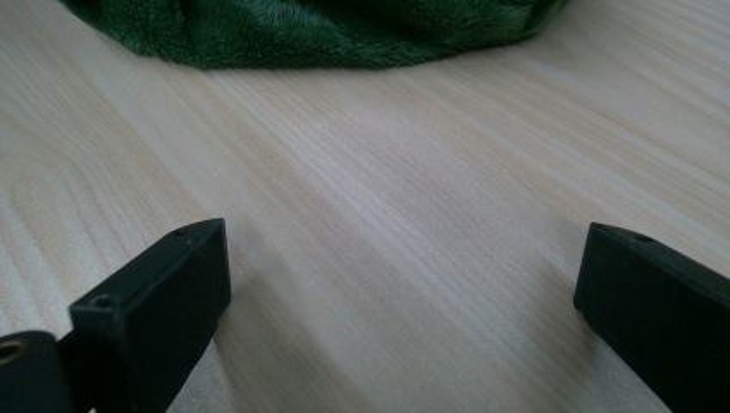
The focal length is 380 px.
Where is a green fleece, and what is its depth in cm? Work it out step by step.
Position in the image: (202, 33)
Edge pixels: (109, 34), (532, 34)
Span in pixels = 532 − 109 = 423 px
True span ≈ 15.7 cm
Depth = focal length × true span ÷ span in pixels = 380 × 15.7 ÷ 423 = 14.1 cm
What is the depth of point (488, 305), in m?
0.10
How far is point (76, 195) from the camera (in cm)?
11.3
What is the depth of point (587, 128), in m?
0.12
